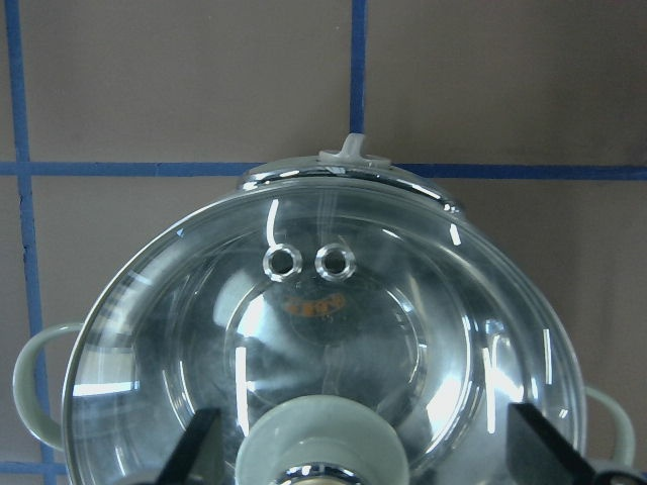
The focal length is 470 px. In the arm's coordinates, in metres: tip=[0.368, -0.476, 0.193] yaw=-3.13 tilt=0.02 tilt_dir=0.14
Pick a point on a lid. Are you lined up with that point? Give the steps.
Lid: pixel (334, 312)
Spot straight below the gripper: (352, 334)
Offset right in the image ≈ -0.010 m
Offset up in the image ≈ 0.013 m
Image right, in the arm's axes = (cos(yaw), sin(yaw)) = (cos(-3.13), sin(-3.13)) = (-1.000, -0.012)
Image up, in the arm's axes = (-sin(yaw), cos(yaw)) = (0.012, -1.000)
Move = offset right * image right + offset up * image up = -0.010 * (-1.000, -0.012) + 0.013 * (0.012, -1.000) = (0.010, -0.013) m
New position = tip + move = (0.368, -0.476) + (0.010, -0.013) = (0.378, -0.489) m
Length of the move = sqrt(0.010^2 + (-0.013)^2) = 0.016 m
Lined up (within 0.02 m)? 0.016 < 0.02, so yes
